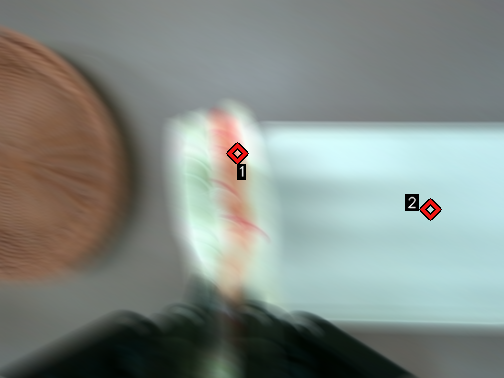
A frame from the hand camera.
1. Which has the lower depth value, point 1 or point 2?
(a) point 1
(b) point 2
a
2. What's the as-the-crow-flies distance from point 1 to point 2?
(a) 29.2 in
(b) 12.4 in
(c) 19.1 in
b
